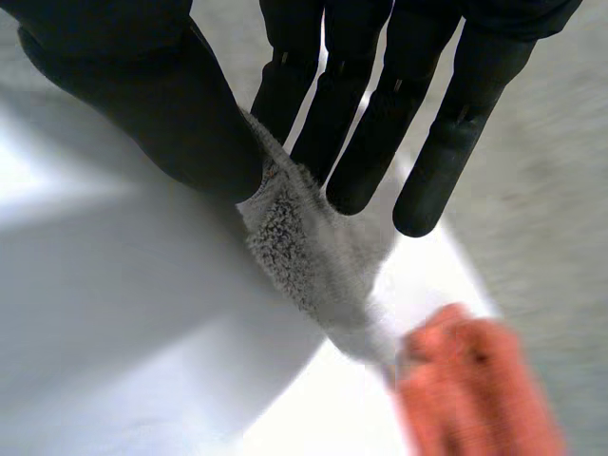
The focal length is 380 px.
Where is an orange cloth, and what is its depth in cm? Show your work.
Position in the image: (471, 399)
Edge pixels: (408, 425), (528, 369)
Size in pixels = √((528 − 408)² + (425 − 369)²) = 132 px
Actual size ≈ 9.6 cm
Depth = focal length × actual size ÷ size in pixels = 380 × 9.6 ÷ 132 = 27.6 cm
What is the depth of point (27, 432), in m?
0.12
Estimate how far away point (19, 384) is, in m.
0.12
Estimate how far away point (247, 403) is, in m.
0.18
